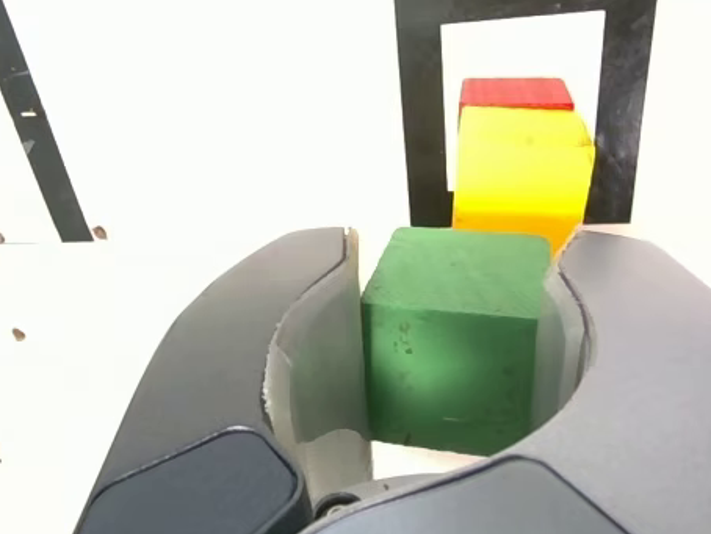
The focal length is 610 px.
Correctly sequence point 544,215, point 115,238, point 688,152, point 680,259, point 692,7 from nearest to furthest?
point 544,215 < point 692,7 < point 688,152 < point 680,259 < point 115,238

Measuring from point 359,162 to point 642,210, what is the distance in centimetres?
12.5

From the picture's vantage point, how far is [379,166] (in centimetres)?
27.6

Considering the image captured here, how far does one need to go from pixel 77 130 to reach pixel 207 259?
0.086 meters

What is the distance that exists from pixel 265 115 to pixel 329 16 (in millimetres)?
51

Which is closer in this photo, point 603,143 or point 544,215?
point 544,215

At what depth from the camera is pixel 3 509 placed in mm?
470

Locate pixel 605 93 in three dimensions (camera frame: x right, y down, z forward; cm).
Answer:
(9.9, -6.9, 24.3)

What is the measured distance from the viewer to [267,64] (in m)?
0.263

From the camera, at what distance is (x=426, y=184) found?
0.275 meters

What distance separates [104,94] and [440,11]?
156 mm

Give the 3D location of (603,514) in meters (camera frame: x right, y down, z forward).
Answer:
(0.023, 0.023, 0.056)

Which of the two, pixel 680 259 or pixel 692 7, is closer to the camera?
pixel 692 7

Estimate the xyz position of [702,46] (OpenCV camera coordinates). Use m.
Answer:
(0.130, -0.083, 0.229)

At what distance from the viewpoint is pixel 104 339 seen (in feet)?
1.177

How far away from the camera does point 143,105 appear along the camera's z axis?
0.283 metres

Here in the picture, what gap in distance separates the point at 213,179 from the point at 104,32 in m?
0.078

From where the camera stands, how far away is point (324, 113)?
0.268 m

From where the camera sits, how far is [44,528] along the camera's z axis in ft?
1.550

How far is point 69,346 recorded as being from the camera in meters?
0.368

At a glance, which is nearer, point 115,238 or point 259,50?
point 259,50

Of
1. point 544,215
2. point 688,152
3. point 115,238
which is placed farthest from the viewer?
point 115,238

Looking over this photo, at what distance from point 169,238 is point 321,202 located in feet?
0.279
